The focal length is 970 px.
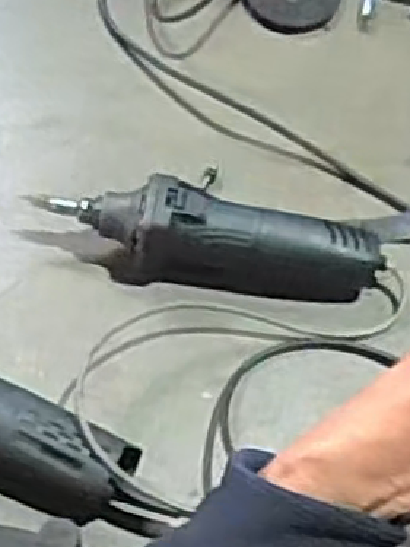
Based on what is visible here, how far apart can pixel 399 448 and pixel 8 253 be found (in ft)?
1.74

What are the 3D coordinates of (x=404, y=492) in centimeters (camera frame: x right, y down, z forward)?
(7.5, 8.2, 36.1)

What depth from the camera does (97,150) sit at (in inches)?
34.92

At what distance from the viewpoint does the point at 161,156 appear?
88.6cm

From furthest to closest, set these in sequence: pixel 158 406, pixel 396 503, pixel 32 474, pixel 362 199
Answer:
pixel 362 199 > pixel 158 406 > pixel 32 474 > pixel 396 503

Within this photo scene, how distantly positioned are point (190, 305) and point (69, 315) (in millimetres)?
101

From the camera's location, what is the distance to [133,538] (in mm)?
687

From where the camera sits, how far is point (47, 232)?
0.82 m

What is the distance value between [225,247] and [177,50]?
0.840 ft

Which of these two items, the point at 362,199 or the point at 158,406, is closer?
the point at 158,406

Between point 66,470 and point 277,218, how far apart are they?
0.902 ft

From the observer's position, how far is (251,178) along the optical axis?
877 millimetres

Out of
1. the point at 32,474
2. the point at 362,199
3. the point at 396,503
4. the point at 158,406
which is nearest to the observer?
the point at 396,503

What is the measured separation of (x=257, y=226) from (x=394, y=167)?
16.7 cm

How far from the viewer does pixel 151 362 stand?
2.529 feet

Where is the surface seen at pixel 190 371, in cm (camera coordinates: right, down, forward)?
(-1.2, 7.9, 77.0)

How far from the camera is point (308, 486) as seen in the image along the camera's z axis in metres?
0.36

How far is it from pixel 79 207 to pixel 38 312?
93 mm

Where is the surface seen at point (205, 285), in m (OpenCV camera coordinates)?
(0.000, 0.010, 0.809)

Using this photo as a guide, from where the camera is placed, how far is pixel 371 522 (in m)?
0.36

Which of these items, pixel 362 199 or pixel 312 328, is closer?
pixel 312 328

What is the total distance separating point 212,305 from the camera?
776 mm

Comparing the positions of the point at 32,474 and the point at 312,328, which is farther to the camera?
the point at 312,328
